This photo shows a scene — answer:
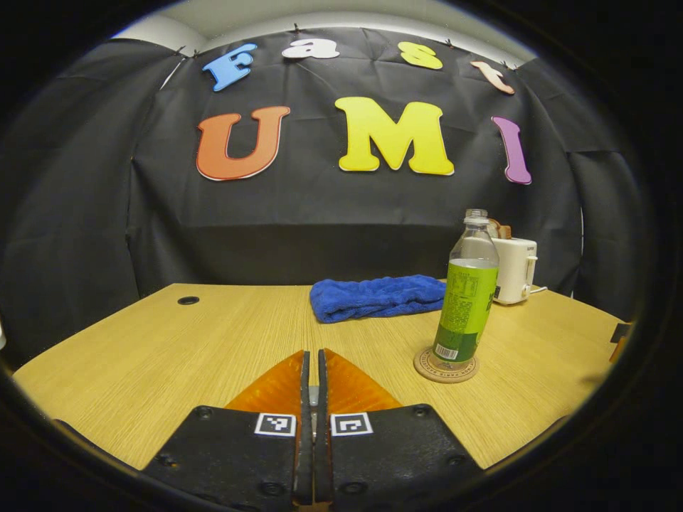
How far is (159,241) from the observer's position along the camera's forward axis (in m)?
0.524

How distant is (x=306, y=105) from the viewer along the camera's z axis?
52.6 centimetres

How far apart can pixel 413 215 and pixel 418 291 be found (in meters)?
0.241

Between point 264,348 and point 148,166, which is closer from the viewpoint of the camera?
point 264,348

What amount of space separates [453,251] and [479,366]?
0.554ft

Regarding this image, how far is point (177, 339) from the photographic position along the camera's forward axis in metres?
0.251

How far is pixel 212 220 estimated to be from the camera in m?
0.525

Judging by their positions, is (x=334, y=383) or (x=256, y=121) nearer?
(x=334, y=383)

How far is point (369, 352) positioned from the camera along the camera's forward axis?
0.278 m

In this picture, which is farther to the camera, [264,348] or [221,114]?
[221,114]

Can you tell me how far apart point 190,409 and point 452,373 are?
11.07 inches

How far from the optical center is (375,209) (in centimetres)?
55.2

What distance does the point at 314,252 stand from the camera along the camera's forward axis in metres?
0.557

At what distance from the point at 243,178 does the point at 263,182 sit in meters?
0.060

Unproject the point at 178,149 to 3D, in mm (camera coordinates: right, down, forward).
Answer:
(-487, -385, 497)

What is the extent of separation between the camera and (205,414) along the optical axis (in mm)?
54

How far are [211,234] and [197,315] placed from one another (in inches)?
10.99

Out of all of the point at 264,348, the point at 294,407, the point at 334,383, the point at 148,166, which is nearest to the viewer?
the point at 294,407

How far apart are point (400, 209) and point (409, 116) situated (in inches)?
13.13

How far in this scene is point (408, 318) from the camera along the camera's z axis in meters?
0.383

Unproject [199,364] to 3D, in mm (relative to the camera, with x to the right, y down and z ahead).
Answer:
(-168, 152, 207)

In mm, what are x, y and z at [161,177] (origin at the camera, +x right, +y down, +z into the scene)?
(-531, -280, 489)

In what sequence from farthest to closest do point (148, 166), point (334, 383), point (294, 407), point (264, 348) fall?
point (148, 166) → point (264, 348) → point (334, 383) → point (294, 407)
